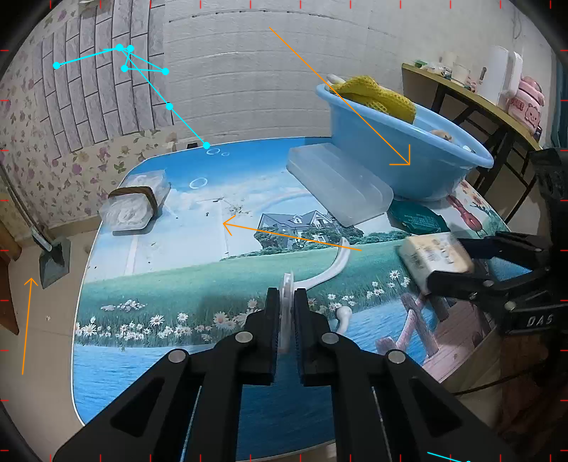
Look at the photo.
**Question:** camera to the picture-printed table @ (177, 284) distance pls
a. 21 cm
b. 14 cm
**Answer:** b. 14 cm

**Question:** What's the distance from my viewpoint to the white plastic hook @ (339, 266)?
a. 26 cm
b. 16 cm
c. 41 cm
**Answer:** b. 16 cm

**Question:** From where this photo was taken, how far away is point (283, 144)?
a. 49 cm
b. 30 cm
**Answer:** b. 30 cm

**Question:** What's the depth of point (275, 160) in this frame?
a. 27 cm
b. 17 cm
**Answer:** a. 27 cm

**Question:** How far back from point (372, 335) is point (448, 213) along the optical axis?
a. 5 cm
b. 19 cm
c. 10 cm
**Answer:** c. 10 cm

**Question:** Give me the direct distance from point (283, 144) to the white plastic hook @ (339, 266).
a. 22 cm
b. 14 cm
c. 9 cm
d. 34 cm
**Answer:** a. 22 cm

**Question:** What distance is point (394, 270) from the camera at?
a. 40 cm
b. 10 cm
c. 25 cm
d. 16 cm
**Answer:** d. 16 cm

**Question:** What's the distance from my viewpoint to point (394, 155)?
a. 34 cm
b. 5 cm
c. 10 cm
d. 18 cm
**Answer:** d. 18 cm

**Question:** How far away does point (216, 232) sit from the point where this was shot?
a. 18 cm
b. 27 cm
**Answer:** a. 18 cm

